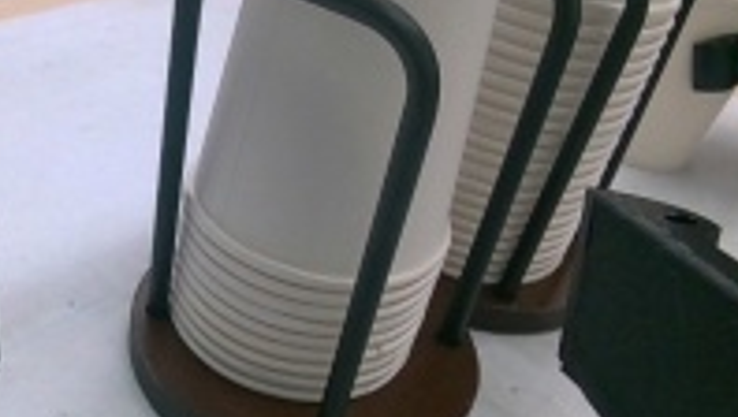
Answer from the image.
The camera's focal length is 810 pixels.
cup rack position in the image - [296, 400]
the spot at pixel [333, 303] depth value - 20.5 centimetres
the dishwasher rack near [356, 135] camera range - no dishwasher rack in this image
